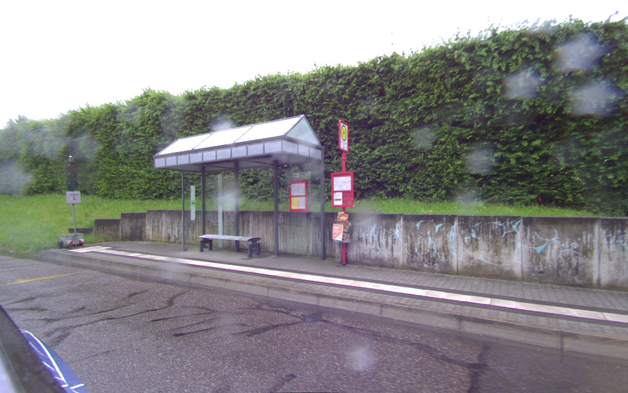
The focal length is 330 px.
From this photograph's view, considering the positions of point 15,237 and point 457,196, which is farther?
point 15,237

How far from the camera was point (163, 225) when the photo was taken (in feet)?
36.8

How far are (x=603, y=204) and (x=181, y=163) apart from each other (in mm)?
9102

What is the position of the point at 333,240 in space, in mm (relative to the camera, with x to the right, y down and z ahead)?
(517, 924, 6851)

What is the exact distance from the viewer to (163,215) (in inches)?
442

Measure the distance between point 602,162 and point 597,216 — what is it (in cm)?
119

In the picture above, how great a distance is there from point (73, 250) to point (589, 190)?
13619 mm

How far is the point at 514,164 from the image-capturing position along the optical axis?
733 centimetres

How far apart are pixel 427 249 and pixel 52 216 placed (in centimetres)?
1507

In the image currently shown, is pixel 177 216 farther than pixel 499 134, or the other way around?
pixel 177 216

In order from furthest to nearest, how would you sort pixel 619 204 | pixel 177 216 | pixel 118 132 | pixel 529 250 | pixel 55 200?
pixel 55 200, pixel 118 132, pixel 177 216, pixel 619 204, pixel 529 250

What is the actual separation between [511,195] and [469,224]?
2.28 meters

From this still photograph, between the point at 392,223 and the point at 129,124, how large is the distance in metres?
12.4

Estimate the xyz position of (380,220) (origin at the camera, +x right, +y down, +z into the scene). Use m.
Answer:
(1.47, 0.50, 6.68)

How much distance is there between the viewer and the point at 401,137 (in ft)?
28.5

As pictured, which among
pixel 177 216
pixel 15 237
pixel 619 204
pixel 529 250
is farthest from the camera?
pixel 15 237

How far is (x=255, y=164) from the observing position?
8829 millimetres

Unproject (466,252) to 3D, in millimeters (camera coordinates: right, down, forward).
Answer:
(2809, 990, 5826)

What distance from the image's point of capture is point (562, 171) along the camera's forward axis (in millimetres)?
7024

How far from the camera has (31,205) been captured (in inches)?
647

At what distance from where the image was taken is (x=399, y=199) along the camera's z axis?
8.31 meters

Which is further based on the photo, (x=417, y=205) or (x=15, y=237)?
(x=15, y=237)

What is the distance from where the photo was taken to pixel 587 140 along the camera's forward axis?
21.5 feet
